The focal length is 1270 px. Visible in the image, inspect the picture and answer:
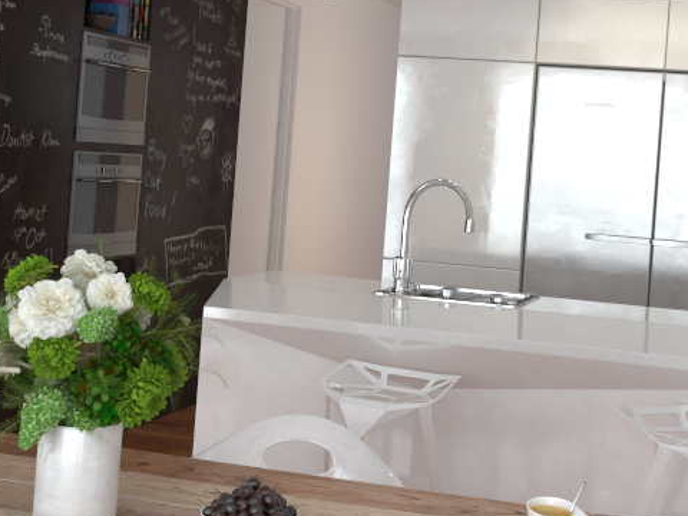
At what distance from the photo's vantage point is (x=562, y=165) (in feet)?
18.0

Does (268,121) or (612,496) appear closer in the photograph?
(612,496)

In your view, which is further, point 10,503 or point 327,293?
point 327,293

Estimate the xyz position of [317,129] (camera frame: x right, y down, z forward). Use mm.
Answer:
(-169, -822, 8152)

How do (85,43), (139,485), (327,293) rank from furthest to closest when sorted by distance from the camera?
(85,43) > (327,293) > (139,485)

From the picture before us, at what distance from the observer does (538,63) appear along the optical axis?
5.50 meters

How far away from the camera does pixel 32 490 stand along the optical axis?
2.33 meters

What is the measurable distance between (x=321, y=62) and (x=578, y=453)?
16.0ft

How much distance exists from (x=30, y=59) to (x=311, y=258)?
3.48 meters

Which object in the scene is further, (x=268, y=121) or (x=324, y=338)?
(x=268, y=121)

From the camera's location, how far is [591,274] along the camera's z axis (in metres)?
5.47

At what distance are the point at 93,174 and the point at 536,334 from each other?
100 inches

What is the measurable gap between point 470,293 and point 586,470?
111cm

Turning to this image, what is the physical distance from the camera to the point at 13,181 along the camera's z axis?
5041 mm

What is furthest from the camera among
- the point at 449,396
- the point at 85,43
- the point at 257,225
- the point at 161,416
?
the point at 257,225

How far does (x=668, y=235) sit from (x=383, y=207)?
4458 millimetres

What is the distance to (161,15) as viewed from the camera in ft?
19.7

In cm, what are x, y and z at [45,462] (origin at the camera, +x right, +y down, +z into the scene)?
(-47, 32, 210)

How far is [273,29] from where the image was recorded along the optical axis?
7.54 m

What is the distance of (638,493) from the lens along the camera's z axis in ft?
11.8

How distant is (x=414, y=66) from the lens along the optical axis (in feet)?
18.6

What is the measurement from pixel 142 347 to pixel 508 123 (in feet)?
11.9

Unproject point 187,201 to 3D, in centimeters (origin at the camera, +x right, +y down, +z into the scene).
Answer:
(-78, -29, 648)
